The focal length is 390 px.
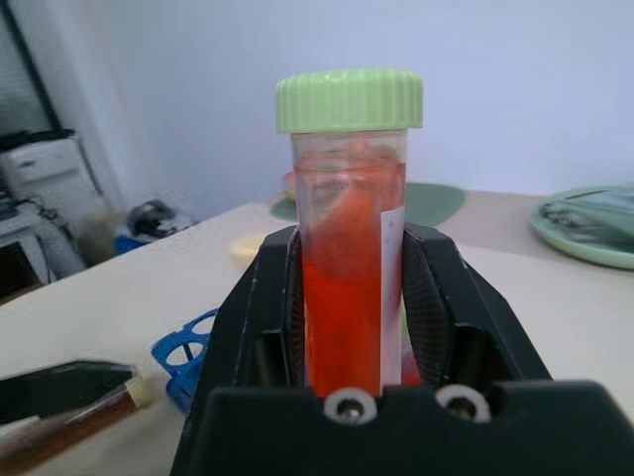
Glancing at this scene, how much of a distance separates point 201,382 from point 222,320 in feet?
0.036

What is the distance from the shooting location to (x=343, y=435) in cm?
5.2

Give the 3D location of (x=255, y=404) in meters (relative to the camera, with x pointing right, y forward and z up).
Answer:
(-0.009, 0.056, -0.024)

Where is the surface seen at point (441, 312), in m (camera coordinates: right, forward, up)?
(0.022, 0.069, -0.013)

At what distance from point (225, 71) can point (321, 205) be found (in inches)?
34.88

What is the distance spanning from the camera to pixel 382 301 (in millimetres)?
94

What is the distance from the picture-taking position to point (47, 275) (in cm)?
112.2

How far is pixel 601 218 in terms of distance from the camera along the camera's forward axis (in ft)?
1.252

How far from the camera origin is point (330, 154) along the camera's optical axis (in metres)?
0.082

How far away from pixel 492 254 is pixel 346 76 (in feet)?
1.335

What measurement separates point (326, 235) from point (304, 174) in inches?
0.58

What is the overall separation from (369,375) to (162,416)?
0.244 m

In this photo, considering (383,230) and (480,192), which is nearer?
(383,230)

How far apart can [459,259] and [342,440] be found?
44 mm

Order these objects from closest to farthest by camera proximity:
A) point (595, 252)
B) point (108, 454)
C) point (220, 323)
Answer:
point (220, 323), point (108, 454), point (595, 252)

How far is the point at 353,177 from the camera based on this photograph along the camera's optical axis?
0.274 ft

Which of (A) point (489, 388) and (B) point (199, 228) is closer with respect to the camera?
(A) point (489, 388)

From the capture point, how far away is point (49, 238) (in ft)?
3.844

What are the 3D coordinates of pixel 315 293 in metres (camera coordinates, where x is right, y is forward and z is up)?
(0.000, 0.096, -0.014)

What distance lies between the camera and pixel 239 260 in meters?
0.529

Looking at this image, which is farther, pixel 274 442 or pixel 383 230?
pixel 383 230

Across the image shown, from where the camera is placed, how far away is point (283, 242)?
0.091m

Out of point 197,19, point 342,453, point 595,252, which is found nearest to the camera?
point 342,453
